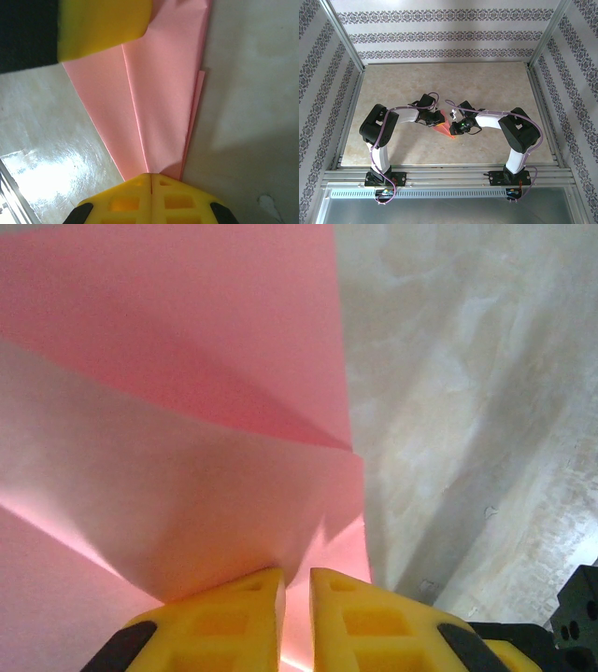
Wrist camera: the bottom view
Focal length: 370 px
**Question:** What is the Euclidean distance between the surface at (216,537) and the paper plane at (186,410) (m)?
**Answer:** Close to 0.028 m.

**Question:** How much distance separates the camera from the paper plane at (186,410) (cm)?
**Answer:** Estimated at 6.4 cm.

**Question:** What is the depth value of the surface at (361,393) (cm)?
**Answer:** That's 9.1 cm.

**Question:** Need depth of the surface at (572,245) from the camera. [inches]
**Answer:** The camera is 5.6 in from the surface at (572,245).

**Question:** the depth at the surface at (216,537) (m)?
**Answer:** About 0.076 m from the camera.

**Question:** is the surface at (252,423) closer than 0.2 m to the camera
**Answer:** yes

